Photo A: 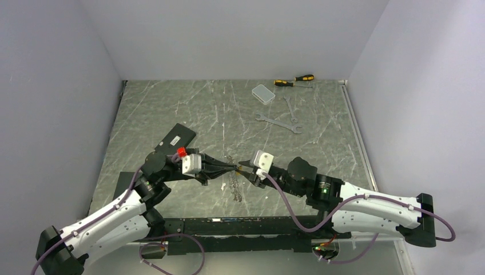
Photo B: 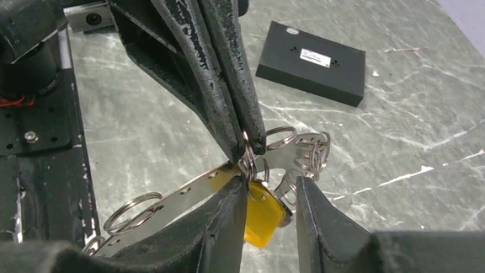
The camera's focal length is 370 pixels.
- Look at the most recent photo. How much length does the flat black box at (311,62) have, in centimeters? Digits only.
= 15.7
